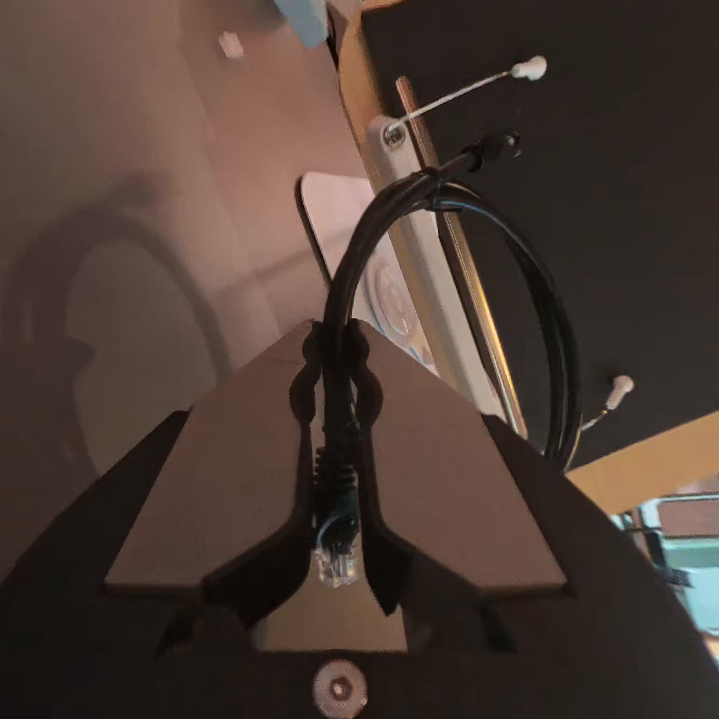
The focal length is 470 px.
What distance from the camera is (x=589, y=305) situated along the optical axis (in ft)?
0.93

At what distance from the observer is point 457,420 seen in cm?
9.4

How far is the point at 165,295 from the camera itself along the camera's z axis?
0.665 feet

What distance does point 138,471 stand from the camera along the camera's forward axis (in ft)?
0.26

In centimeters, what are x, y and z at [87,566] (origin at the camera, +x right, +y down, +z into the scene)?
(-3.8, 2.9, 6.3)

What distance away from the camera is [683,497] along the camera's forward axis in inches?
99.42

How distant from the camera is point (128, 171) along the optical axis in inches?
7.97

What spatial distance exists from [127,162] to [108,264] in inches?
2.13

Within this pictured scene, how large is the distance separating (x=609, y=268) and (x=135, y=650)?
300 mm

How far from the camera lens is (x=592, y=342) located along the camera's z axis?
289 millimetres

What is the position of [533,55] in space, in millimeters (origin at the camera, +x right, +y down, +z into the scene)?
(92, -162, 259)

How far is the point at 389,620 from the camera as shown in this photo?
0.961 ft

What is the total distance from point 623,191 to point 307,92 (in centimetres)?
25.5

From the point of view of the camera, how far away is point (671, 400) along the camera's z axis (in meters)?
0.30

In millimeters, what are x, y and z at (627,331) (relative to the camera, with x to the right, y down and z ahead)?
(161, -17, 291)
